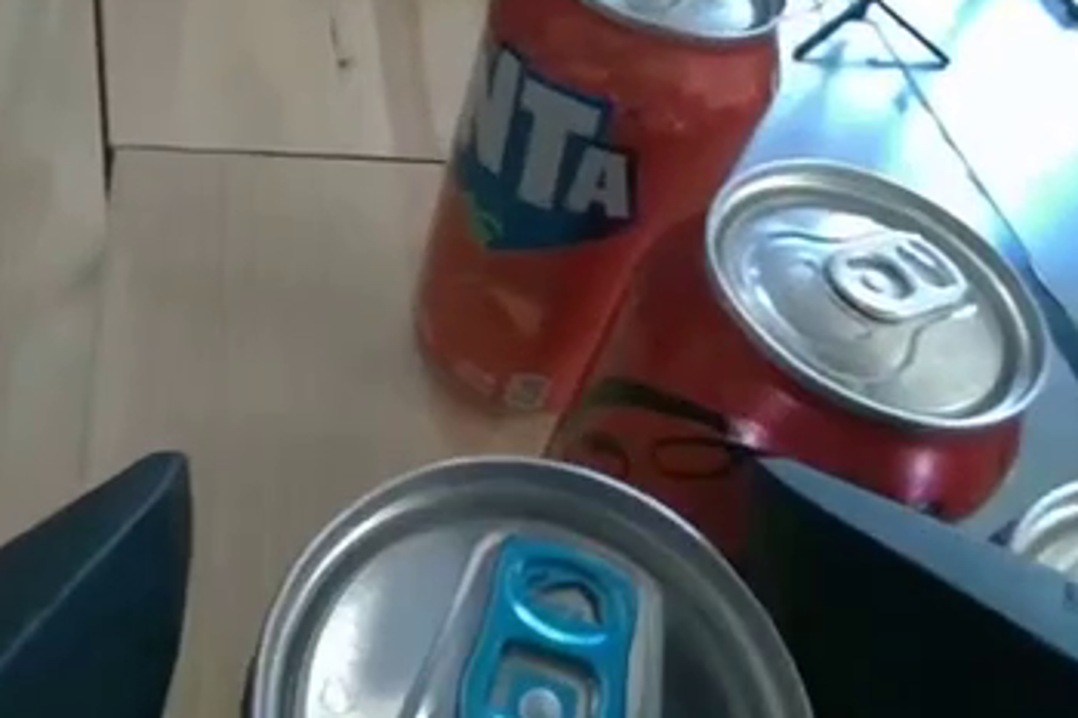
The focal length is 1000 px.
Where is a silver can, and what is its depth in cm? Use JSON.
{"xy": [525, 713], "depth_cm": 8.7}
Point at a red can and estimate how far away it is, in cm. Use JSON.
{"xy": [620, 90], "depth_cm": 19.5}
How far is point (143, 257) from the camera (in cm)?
29.5
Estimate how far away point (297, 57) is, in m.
0.449
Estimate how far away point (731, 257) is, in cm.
15.3
